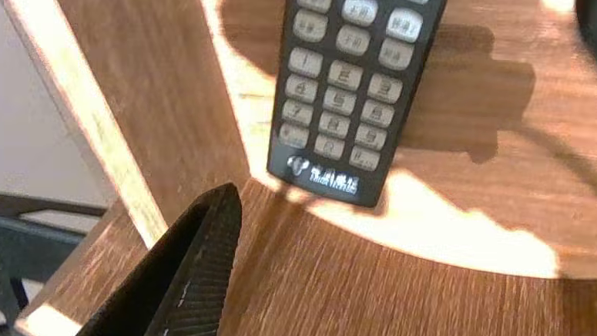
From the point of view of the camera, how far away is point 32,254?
0.343 m

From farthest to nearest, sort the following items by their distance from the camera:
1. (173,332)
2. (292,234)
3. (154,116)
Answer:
(292,234)
(154,116)
(173,332)

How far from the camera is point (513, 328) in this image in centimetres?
21.7

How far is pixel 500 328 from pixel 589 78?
122mm

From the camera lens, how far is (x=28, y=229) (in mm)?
336

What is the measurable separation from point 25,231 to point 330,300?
0.215m

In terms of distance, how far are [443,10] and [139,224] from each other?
131mm

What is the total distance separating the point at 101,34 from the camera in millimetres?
154

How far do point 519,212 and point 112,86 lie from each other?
16.8cm

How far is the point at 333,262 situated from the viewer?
0.243m

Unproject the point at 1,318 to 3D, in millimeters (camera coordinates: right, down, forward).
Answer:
(-218, 113, 396)

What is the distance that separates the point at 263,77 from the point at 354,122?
0.051 m

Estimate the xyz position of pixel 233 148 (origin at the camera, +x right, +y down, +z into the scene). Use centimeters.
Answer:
(-2.9, -0.8, 23.4)

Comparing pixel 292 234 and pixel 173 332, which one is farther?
pixel 292 234

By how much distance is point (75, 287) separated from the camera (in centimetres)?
18.6

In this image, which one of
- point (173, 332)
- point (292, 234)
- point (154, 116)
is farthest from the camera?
point (292, 234)

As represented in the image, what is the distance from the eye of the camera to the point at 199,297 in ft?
0.295

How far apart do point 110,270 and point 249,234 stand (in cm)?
6.4

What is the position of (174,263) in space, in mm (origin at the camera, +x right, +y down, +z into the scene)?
(-22, 17, 92)

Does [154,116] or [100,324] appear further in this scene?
[154,116]

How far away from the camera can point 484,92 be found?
0.588ft

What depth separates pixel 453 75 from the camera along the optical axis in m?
0.179

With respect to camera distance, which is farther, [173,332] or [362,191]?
[362,191]
